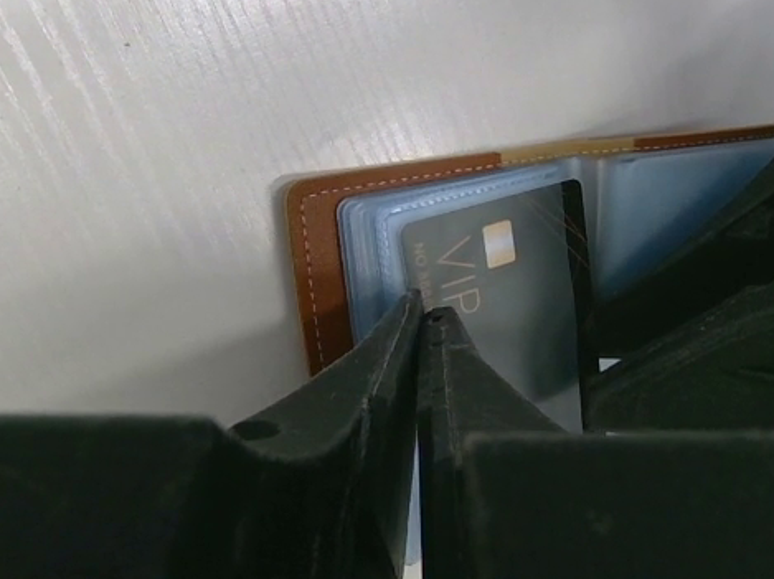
Quick one: lateral offset from the jaws to the black VIP card at 502,261? Answer in a sentence. Answer: To be in line with the black VIP card at 502,261, the fingertips should slide 0.021 meters to the right.
Quick check: fingertips to the black VIP card at 502,261, along the approach axis, how far? Answer in a sentence. Answer: The approach depth from the fingertips to the black VIP card at 502,261 is about 0.021 meters.
